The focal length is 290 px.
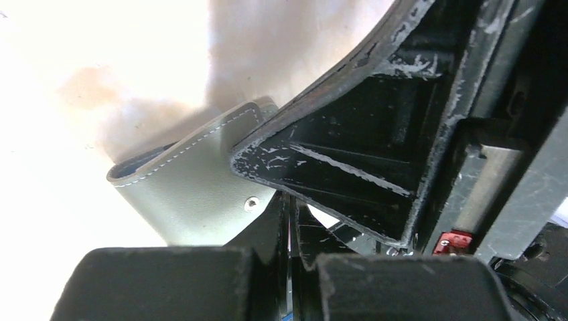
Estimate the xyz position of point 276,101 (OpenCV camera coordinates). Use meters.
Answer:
(-0.006, -0.030, 0.148)

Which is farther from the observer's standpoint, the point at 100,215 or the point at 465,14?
the point at 100,215

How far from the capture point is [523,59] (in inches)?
2.37

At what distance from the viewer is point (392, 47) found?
6.9cm

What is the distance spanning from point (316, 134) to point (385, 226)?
4.1 cm

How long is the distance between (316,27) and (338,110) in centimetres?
6.2

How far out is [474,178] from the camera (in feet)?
0.227

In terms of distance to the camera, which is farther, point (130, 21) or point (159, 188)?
point (159, 188)

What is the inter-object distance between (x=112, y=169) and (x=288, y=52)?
93mm

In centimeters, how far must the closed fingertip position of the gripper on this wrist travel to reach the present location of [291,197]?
2.1

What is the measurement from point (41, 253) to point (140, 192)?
6.0cm

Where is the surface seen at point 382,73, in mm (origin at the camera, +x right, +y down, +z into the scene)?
(24, -23, 75)

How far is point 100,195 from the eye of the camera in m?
0.129

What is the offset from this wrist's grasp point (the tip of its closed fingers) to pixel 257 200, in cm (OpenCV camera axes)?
(-1.6, 0.2, 0.3)

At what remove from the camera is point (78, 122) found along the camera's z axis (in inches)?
4.28

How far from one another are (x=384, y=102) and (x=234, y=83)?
7.2 centimetres

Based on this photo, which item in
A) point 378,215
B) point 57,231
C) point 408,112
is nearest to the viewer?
point 408,112

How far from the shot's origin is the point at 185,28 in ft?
0.358

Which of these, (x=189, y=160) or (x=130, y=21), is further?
(x=189, y=160)

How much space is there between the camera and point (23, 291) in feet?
0.446

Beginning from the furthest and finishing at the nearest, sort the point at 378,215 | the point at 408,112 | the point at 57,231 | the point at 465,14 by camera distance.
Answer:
the point at 57,231 > the point at 378,215 > the point at 408,112 > the point at 465,14

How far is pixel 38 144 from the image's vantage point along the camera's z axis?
0.349 ft

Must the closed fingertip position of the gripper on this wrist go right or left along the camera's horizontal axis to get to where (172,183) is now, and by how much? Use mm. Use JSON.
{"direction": "left", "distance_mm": 50}

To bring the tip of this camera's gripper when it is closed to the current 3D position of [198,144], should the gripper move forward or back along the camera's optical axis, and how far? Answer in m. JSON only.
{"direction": "back", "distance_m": 0.028}

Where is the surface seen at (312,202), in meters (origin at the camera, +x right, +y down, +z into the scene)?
(0.010, 0.017, 0.118)

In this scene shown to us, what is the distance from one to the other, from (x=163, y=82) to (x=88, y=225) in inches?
3.04

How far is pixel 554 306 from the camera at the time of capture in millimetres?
216
